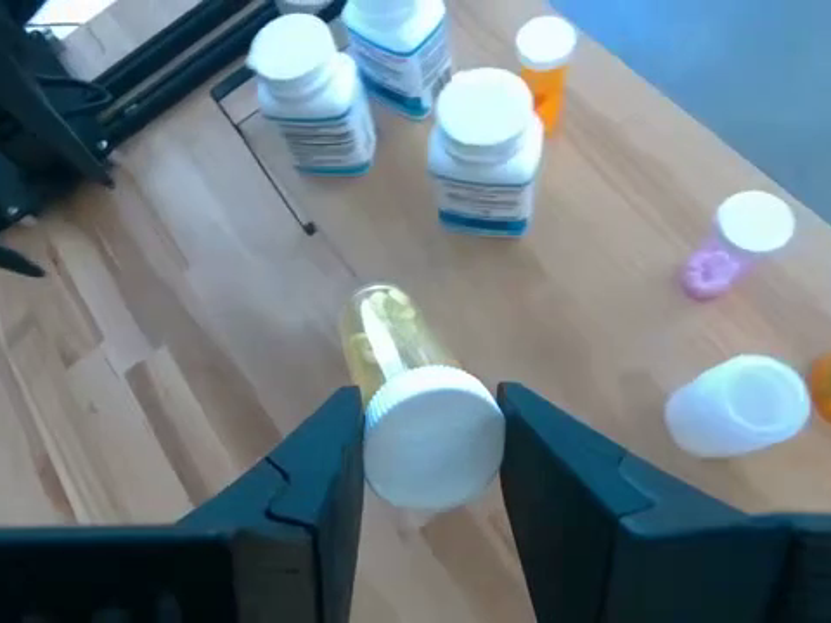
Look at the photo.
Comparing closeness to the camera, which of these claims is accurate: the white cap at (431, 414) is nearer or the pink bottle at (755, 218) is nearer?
the white cap is nearer
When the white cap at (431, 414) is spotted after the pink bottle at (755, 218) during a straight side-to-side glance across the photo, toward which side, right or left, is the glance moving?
left
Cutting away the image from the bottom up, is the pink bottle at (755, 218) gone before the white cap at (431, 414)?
no
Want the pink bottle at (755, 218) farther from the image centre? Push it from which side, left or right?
left
